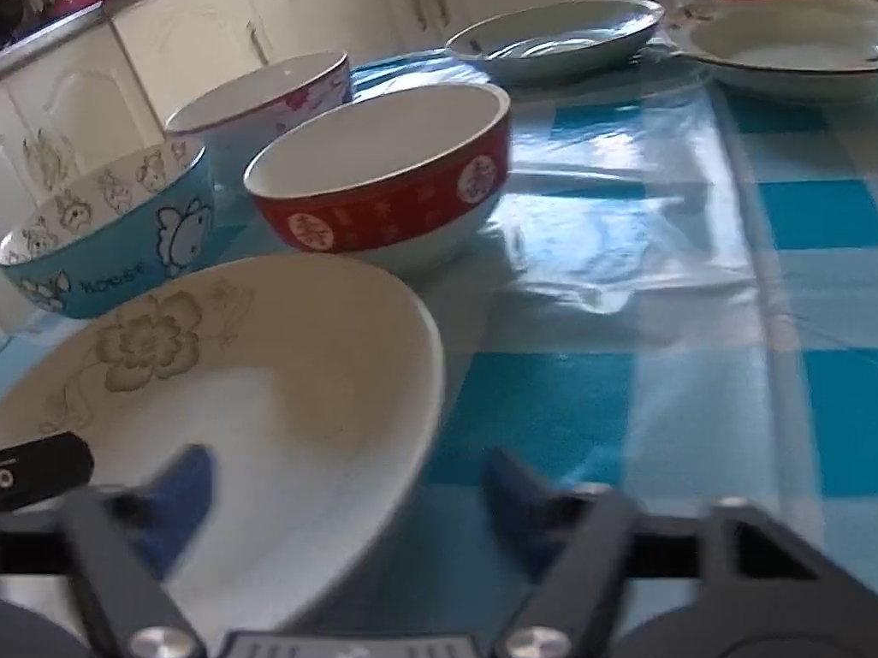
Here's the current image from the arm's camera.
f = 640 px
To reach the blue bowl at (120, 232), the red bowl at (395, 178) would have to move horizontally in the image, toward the left.
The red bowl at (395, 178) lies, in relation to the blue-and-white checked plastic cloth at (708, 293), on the left side of it in the image.
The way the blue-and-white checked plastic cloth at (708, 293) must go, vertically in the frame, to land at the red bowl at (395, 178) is up.
